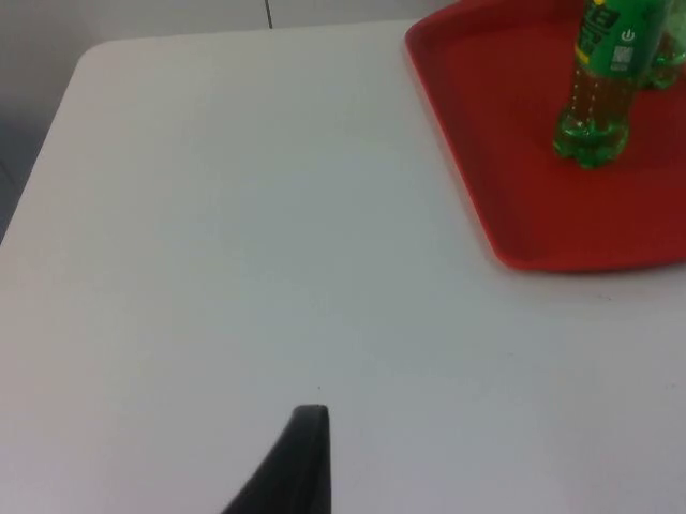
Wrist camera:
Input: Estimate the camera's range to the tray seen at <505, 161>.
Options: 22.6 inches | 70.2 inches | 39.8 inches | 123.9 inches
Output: 22.6 inches
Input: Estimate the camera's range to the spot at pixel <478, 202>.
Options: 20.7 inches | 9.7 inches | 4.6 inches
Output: 20.7 inches
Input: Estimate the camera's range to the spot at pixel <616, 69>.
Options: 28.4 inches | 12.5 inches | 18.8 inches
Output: 18.8 inches
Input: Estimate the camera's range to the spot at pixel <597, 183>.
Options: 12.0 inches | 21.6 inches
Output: 21.6 inches
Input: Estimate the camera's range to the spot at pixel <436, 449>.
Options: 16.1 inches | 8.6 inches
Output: 16.1 inches
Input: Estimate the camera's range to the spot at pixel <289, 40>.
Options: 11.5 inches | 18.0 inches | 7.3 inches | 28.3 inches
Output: 28.3 inches
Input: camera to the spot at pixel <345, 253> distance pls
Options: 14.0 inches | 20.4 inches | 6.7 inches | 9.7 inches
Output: 20.4 inches
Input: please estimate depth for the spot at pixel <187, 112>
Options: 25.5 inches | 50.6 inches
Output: 25.5 inches
